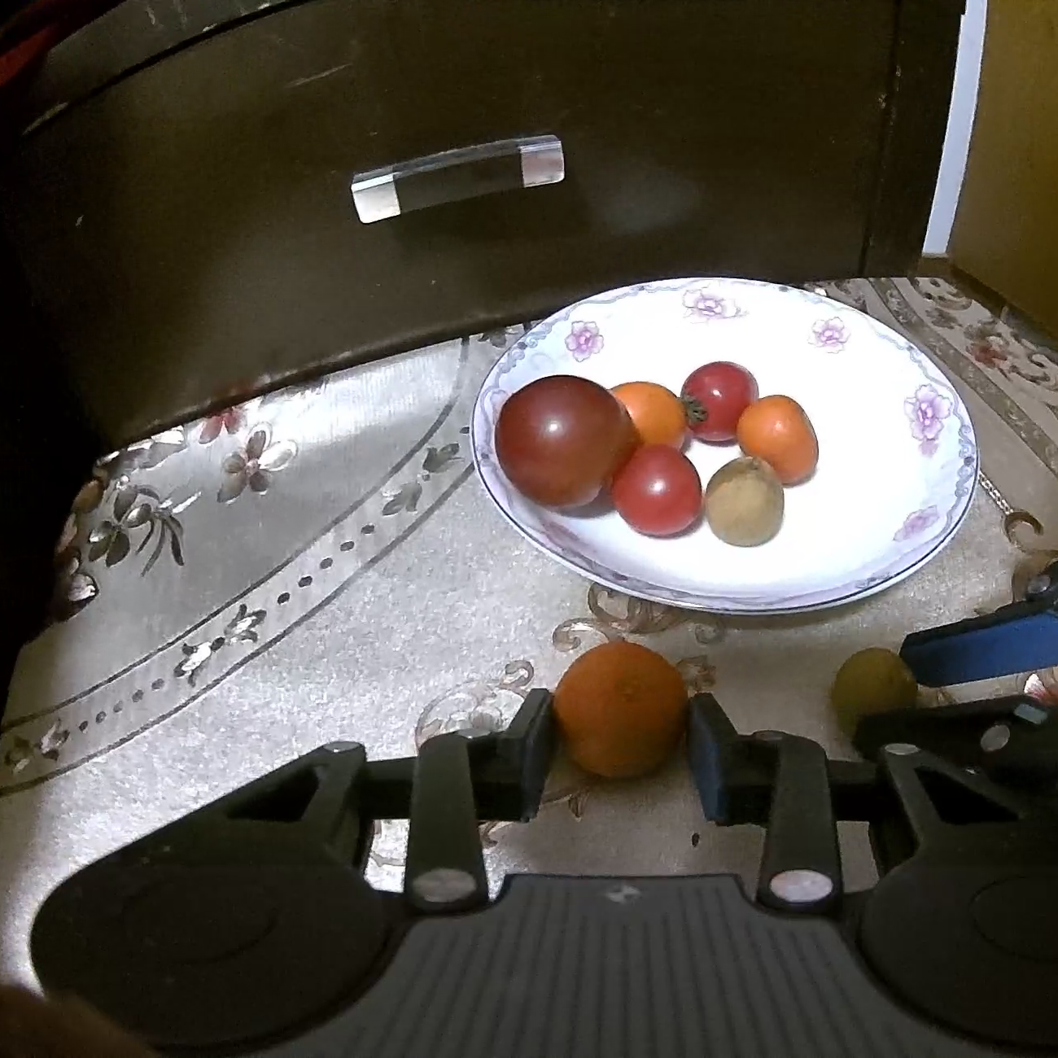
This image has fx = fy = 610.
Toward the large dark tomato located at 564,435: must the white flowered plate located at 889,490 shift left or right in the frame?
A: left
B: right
A
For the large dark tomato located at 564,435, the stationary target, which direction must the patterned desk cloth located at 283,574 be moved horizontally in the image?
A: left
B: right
B
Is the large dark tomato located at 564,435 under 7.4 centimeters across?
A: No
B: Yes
B
